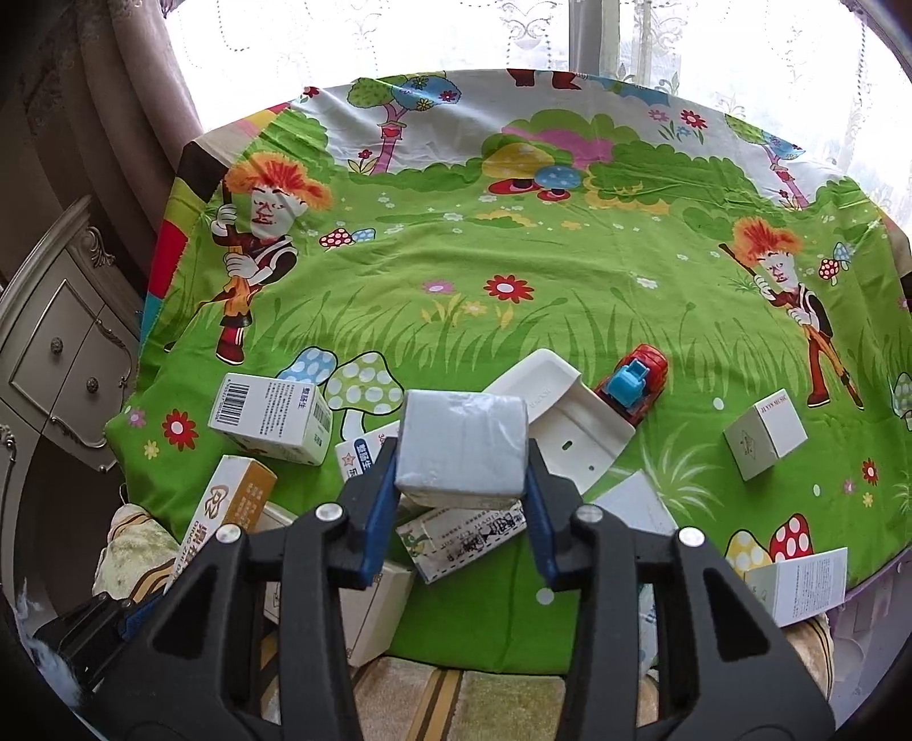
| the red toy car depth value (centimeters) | 19.1 |
